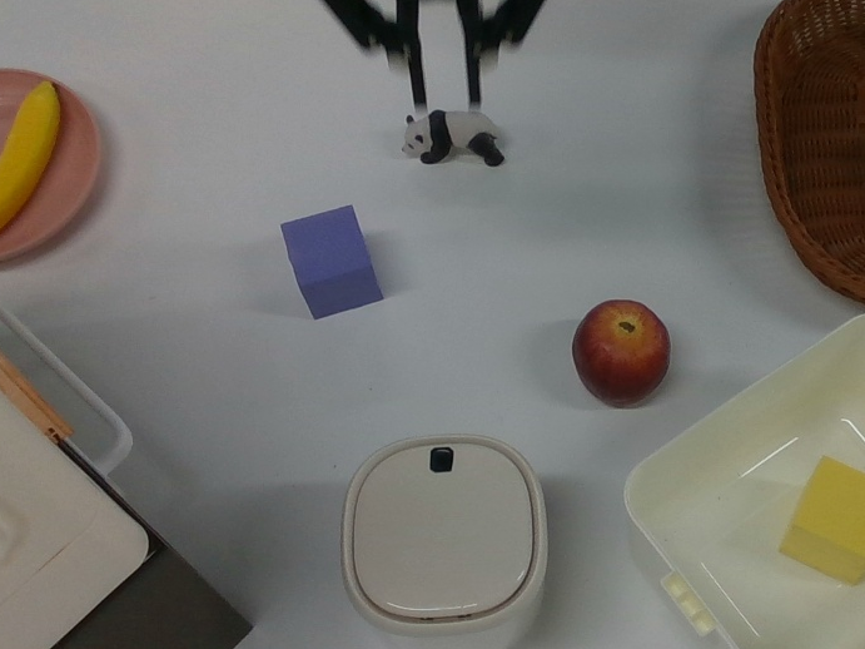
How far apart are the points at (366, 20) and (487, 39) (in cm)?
6.7
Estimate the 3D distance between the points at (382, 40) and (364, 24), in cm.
1.7
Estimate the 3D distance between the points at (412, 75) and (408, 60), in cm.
1.0
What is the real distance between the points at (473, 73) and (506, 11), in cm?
3.9
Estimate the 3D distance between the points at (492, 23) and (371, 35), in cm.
6.7
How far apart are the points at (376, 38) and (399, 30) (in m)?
0.014
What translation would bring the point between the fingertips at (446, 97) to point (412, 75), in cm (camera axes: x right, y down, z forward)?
-1.6, -0.6, -2.7
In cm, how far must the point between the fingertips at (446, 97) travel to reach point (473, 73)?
3.2
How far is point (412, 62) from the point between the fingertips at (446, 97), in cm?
4.0
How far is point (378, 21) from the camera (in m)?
0.620
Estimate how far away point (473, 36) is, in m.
0.619
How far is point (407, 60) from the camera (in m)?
0.629
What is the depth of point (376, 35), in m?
0.613
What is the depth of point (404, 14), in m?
0.598
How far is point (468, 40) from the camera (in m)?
0.621
